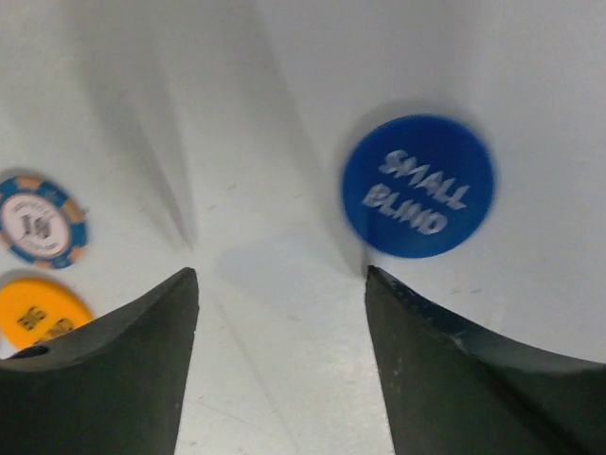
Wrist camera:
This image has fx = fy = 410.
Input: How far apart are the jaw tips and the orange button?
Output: 11.2 cm
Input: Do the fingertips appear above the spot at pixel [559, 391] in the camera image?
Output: Yes
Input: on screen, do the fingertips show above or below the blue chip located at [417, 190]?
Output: Below
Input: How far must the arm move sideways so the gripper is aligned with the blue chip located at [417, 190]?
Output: Right 4.3 cm
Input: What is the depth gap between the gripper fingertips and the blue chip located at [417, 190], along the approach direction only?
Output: 1.0 cm
